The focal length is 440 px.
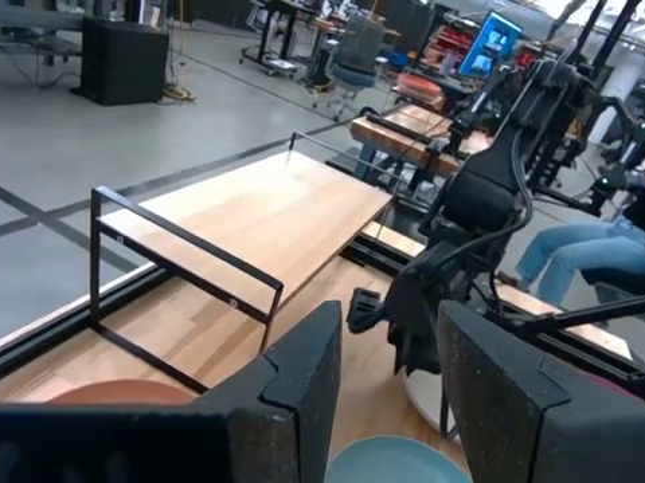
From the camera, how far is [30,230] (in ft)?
6.487

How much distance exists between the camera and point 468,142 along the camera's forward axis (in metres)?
1.884

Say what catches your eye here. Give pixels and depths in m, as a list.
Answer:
- shelf (246, 220): 0.512 m

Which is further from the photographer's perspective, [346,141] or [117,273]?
[346,141]

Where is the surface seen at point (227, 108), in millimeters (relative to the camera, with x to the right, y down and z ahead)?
(-927, -1323, 4391)

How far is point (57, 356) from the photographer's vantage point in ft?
1.521

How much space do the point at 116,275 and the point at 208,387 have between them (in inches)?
61.42

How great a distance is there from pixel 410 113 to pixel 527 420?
2.265 meters

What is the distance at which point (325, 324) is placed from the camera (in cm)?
8.9

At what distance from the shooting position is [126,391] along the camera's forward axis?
0.434 meters

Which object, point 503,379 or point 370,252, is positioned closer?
point 503,379

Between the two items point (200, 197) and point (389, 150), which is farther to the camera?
point (389, 150)

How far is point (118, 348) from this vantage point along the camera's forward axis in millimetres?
493

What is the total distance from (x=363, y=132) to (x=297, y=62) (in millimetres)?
3991

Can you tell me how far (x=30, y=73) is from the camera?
3.624 m

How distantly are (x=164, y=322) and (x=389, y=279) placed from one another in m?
0.395

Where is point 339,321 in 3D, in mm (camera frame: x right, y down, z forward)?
(4, 17, 93)

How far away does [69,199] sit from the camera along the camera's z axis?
2.268 metres
